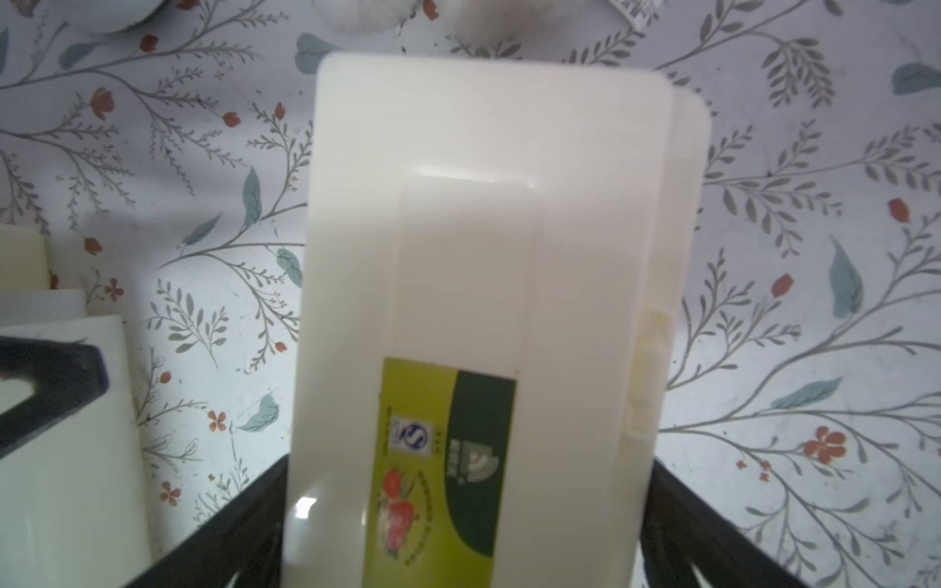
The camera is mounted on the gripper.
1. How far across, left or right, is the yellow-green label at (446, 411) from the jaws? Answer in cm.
Left: 0.6 centimeters.
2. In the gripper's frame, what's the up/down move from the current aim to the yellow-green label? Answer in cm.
Up: 2.5 centimeters.
